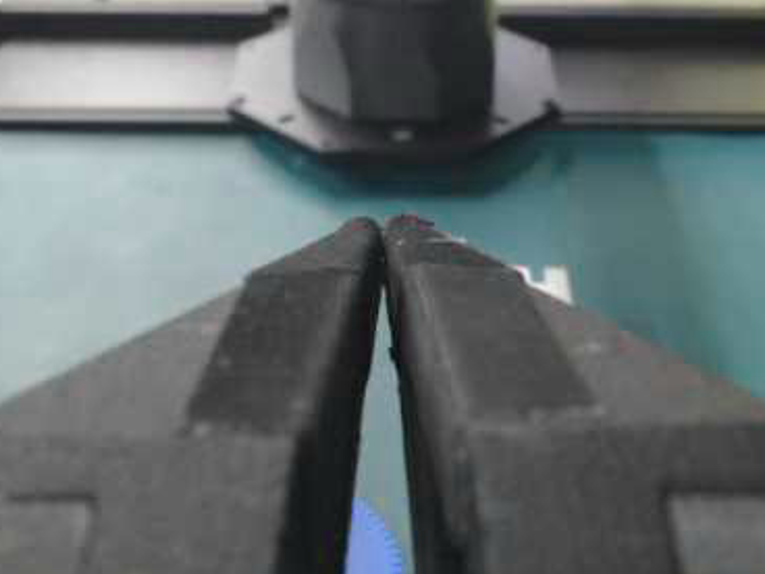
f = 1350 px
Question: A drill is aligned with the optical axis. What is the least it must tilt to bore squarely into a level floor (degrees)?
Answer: 56°

